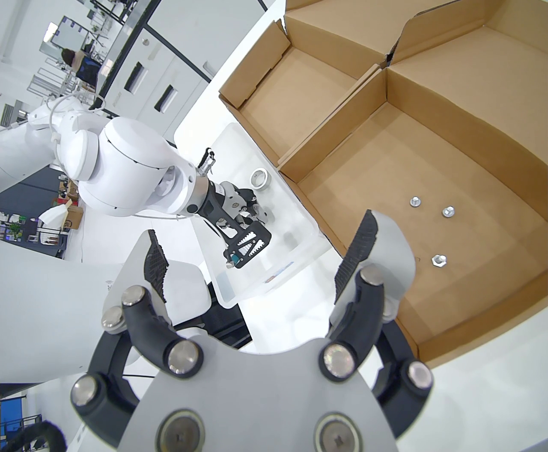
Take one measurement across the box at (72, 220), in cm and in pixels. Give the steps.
Real size ≈ 41.1 cm
Opposite edges: (71, 228), (76, 206)
Size in pixels = sqrt((76 - 71)^2 + (228 - 206)^2) = 23 px
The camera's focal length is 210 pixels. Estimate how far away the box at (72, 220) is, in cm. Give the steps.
Distance from the camera = focal length * real size / size in pixels = 210 * 41.1 / 23 = 375.3 cm
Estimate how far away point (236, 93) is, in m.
0.515
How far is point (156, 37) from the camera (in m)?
0.710
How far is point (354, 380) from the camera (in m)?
0.053
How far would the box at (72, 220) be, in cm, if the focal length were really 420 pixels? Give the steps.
Distance from the camera = focal length * real size / size in pixels = 420 * 41.1 / 23 = 750.5 cm
